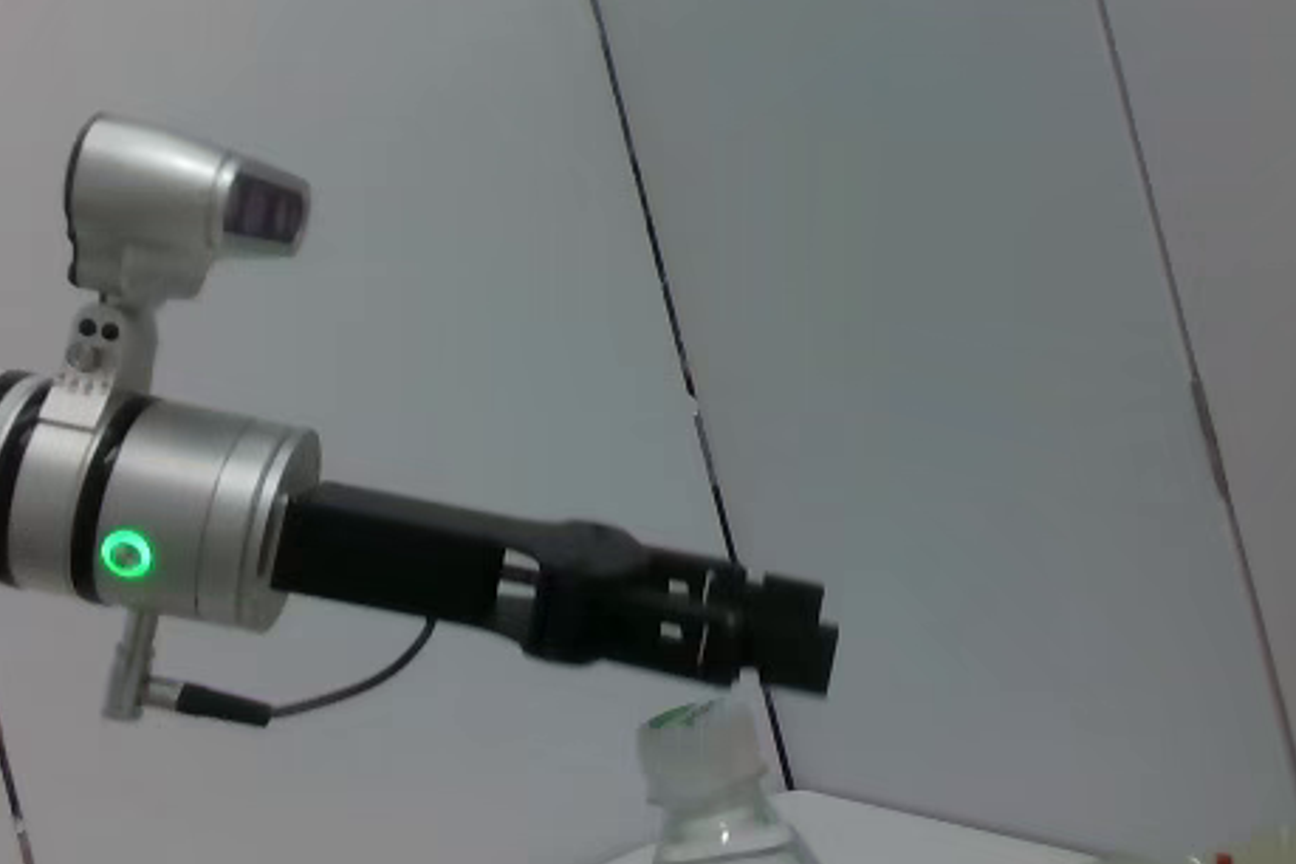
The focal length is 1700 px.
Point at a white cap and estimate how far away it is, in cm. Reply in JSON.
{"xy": [698, 749], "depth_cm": 44.9}
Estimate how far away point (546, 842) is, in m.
0.962
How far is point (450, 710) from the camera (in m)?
0.946
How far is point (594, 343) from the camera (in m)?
1.002
